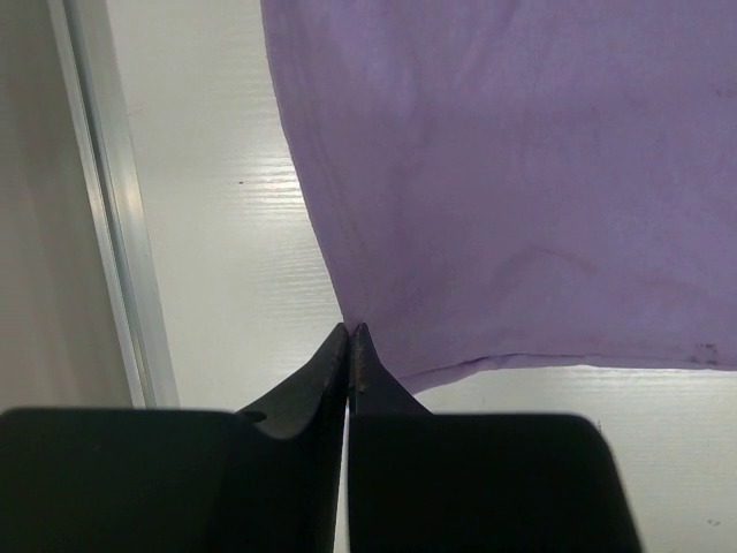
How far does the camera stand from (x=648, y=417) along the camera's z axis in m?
0.32

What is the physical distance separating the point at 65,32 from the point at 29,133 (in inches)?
2.65

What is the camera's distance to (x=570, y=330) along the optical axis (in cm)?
29.1

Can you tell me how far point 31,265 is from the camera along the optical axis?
30.7 cm

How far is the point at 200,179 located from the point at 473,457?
29.4cm

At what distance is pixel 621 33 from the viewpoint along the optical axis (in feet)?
0.83

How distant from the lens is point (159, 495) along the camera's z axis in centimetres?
3.0

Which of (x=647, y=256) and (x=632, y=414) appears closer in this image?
(x=647, y=256)

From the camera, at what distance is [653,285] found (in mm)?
284

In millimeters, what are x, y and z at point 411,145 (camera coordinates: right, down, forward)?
(25, -79, 266)

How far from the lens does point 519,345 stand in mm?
296

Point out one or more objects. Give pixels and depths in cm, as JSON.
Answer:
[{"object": "purple shirt", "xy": [517, 173], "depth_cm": 26.9}]

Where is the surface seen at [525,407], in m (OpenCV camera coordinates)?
(0.111, 0.089, 0.318)

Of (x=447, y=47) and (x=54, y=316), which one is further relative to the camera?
(x=54, y=316)

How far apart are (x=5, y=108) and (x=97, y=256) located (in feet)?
0.34

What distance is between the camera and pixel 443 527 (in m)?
0.03

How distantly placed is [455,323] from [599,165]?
0.13 meters

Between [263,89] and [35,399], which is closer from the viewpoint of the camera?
[263,89]
